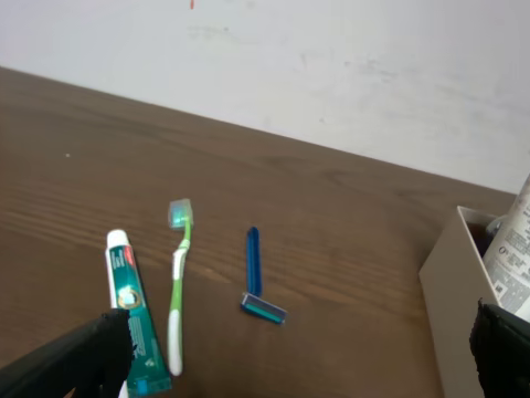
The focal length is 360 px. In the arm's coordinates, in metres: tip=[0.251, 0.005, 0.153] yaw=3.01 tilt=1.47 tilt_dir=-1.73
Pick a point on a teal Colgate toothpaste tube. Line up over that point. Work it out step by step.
Teal Colgate toothpaste tube: pixel (149, 376)
Where the gripper would land: below the image
Error right in the image ≈ -0.055 m
Error up in the image ≈ 0.071 m
Image right, in the arm's axes = (cos(yaw), sin(yaw)) = (cos(3.01), sin(3.01)) = (-0.991, 0.131)
Image up, in the arm's axes = (-sin(yaw), cos(yaw)) = (-0.131, -0.991)
Move = error right × image right + error up × image up = -0.055 × (-0.991, 0.131) + 0.071 × (-0.131, -0.991) = (0.045, -0.078) m
Target = tip + move = (0.251, 0.005) + (0.045, -0.078) = (0.296, -0.073) m
Length of the move = √(0.045² + (-0.078)²) = 0.090 m
Lined up before moving (within 0.02 m)? 0.090 ≥ 0.02, so no
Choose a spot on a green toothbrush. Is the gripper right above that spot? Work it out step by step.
Green toothbrush: pixel (180, 219)
Where the gripper would land: below the image
Error right in the image ≈ -0.078 m
Error up in the image ≈ 0.232 m
Image right, in the arm's axes = (cos(yaw), sin(yaw)) = (cos(3.01), sin(3.01)) = (-0.991, 0.131)
Image up, in the arm's axes = (-sin(yaw), cos(yaw)) = (-0.131, -0.991)
Move = error right × image right + error up × image up = -0.078 × (-0.991, 0.131) + 0.232 × (-0.131, -0.991) = (0.047, -0.240) m
Target = tip + move = (0.251, 0.005) + (0.047, -0.240) = (0.298, -0.235) m
Length of the move = √(0.047² + (-0.240)²) = 0.245 m
Lined up (within 0.02 m)? 0.245 ≥ 0.02, so no
